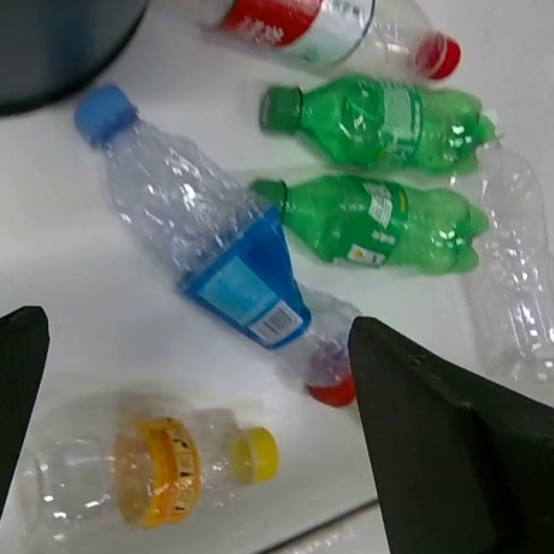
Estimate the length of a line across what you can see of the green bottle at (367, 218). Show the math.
Real size ~ 5.3 cm
Edge pixels: (362, 262), (373, 180)
Size in pixels = sqrt((373 - 362)**2 + (262 - 180)**2) = 83 px
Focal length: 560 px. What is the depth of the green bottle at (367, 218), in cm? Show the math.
Depth = focal length * real size / size in pixels = 560 * 5.3 / 83 = 35.8 cm
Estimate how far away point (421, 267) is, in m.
0.375
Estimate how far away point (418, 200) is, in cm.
35.5
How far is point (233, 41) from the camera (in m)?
0.366
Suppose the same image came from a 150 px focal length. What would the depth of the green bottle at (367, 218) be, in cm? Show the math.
Depth = focal length * real size / size in pixels = 150 * 5.3 / 83 = 9.6 cm
